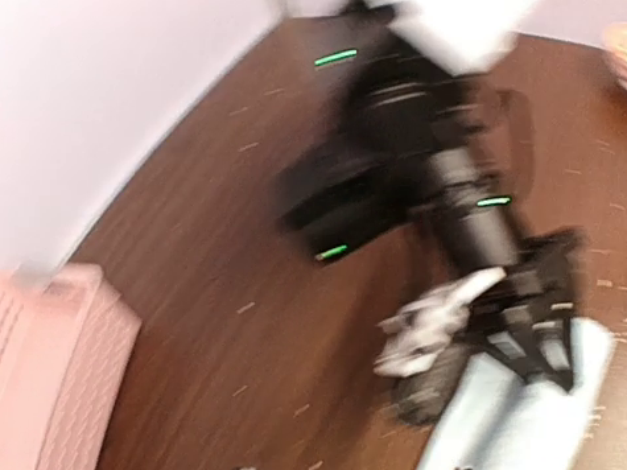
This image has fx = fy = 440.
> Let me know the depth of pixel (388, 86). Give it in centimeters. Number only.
19
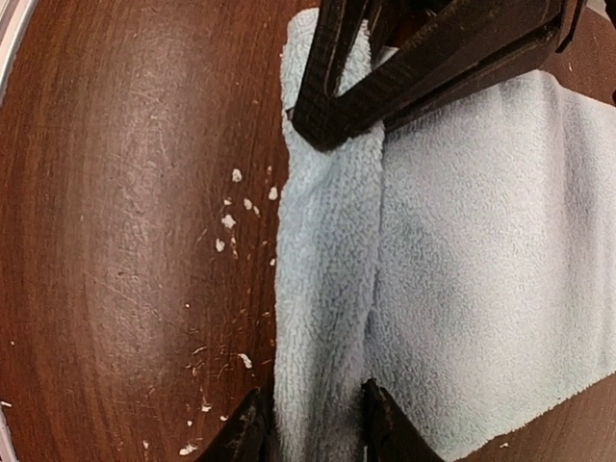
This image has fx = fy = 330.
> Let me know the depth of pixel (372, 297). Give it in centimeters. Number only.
10
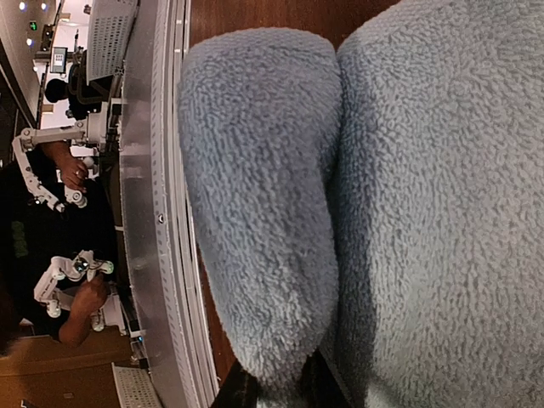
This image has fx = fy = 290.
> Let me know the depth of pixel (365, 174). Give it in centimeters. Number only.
7
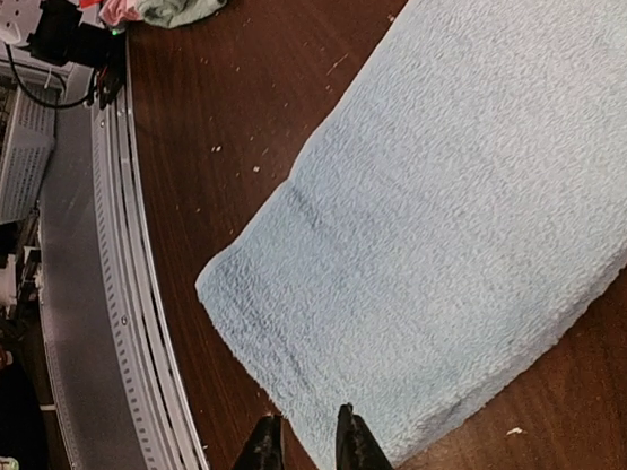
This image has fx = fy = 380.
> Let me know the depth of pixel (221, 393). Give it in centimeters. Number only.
27
